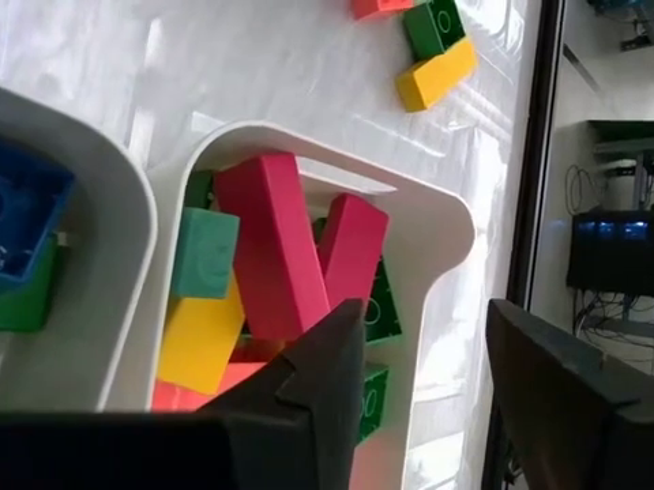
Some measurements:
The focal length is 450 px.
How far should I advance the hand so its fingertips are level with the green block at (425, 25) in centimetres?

Estimated 21.7 cm.

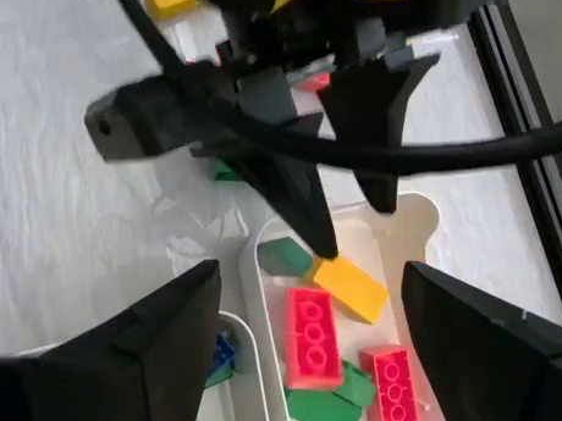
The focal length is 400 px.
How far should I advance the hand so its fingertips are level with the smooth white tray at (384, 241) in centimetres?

Estimated 21.5 cm.

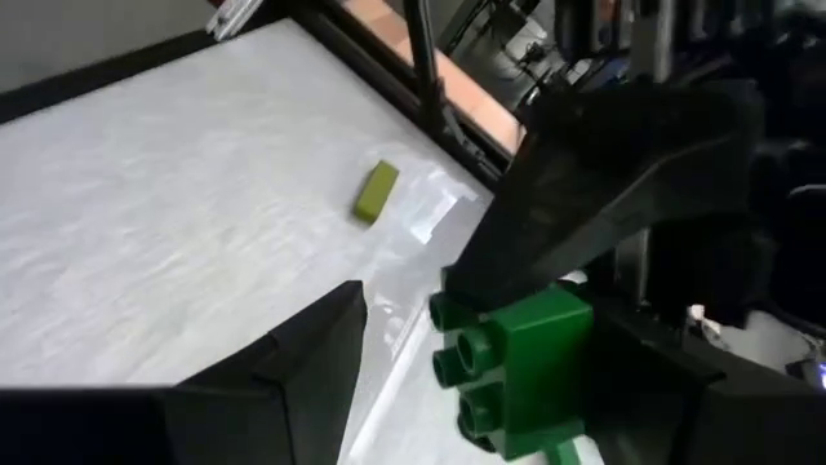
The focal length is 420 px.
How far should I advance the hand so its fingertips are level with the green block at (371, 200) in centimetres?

Estimated 29.5 cm.

